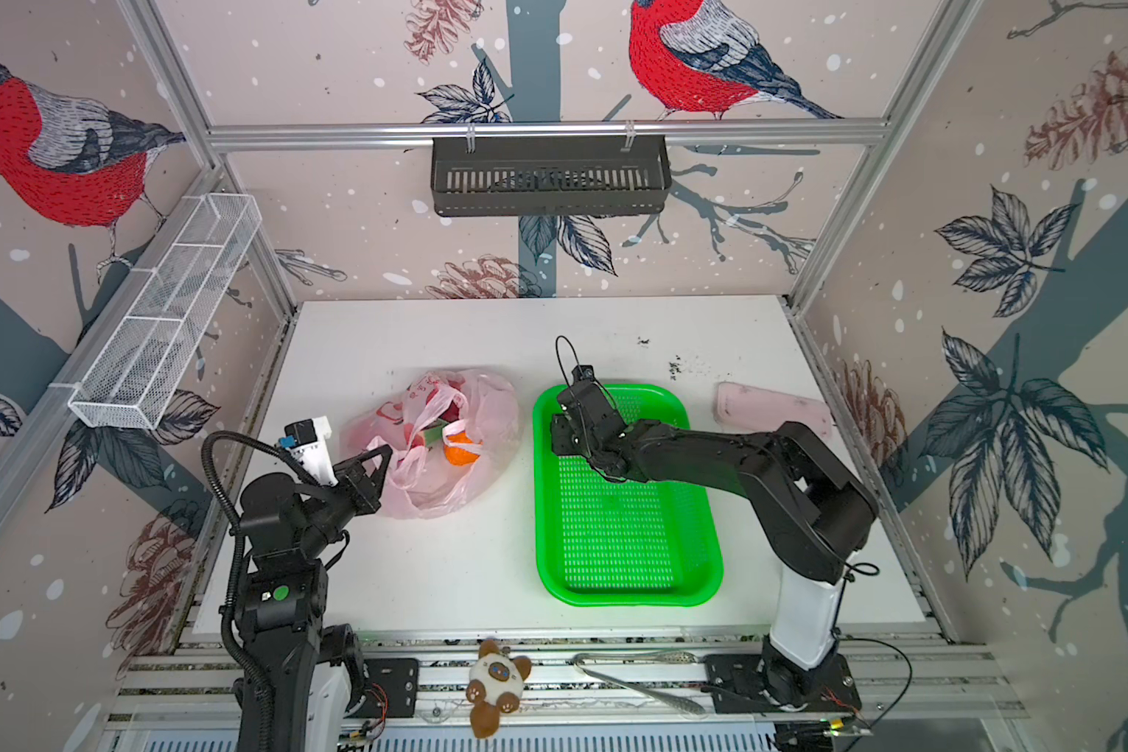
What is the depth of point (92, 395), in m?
0.672
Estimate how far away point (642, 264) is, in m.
1.234
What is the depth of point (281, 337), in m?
1.259
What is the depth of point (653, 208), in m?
0.943
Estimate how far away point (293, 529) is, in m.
0.594
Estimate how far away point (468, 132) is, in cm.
93.9
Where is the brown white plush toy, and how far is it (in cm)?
(498, 678), 72.5 cm
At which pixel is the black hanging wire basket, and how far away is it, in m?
(471, 176), 0.974 m
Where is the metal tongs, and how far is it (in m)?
(678, 658), 0.771 m
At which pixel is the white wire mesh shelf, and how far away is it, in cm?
(197, 261), 88.9 cm
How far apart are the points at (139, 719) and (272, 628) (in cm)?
40.5
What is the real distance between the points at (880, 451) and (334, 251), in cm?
119.4
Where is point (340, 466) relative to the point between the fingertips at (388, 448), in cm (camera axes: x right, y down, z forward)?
-4.5, 0.9, -7.3
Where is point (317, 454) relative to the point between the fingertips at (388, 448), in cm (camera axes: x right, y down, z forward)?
-6.7, -1.0, -9.2
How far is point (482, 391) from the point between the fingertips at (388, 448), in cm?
19.9
